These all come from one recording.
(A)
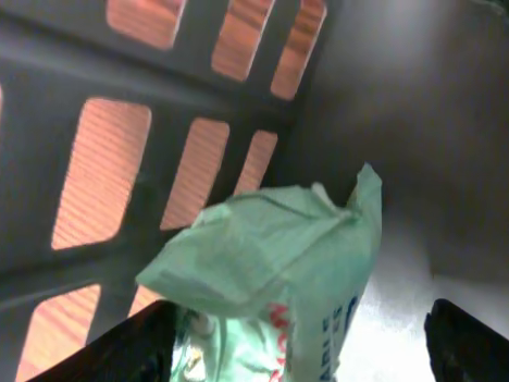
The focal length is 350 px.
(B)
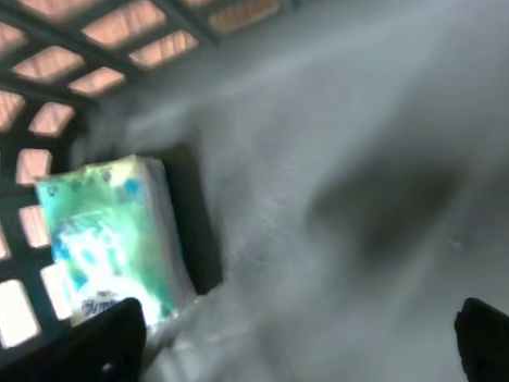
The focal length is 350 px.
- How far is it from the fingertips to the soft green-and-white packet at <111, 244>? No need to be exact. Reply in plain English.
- 91 mm in a straight line.
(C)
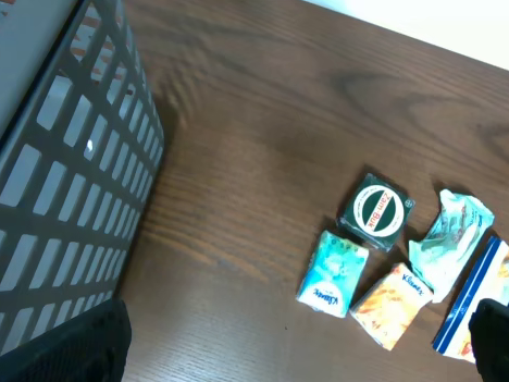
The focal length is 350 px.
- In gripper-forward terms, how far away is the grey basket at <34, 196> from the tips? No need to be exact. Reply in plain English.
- Approx. 70 mm.
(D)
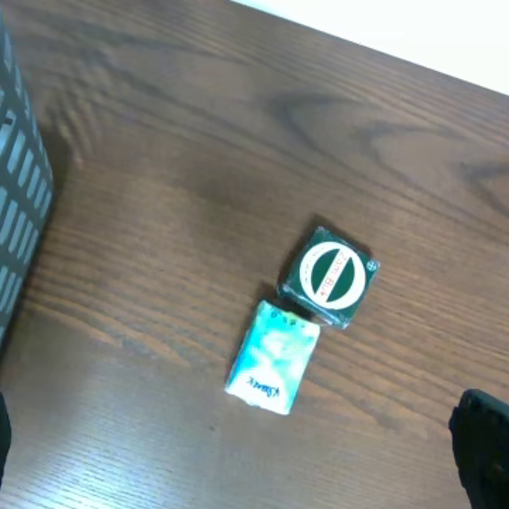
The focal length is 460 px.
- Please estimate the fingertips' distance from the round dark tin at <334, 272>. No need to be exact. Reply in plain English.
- About 296 mm straight-line.
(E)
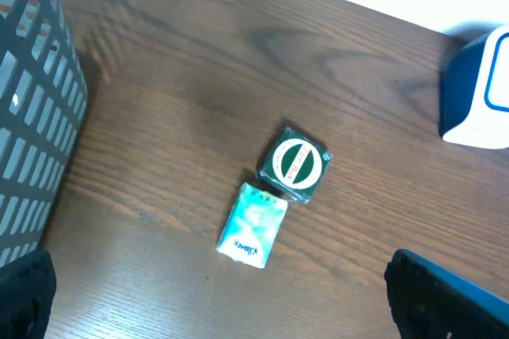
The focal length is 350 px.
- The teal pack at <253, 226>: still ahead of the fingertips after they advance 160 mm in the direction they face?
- Yes
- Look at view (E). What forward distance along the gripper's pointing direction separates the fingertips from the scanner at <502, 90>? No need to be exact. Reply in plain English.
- Roughly 293 mm.
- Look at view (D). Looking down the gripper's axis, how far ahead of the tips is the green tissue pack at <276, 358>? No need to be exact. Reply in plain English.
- The green tissue pack at <276, 358> is 210 mm ahead.
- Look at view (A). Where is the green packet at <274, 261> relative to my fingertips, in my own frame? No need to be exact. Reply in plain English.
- The green packet at <274, 261> is 4 mm to the left, 25 mm up and 7 mm back.
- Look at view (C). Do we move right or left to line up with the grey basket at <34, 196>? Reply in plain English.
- Looks like left.
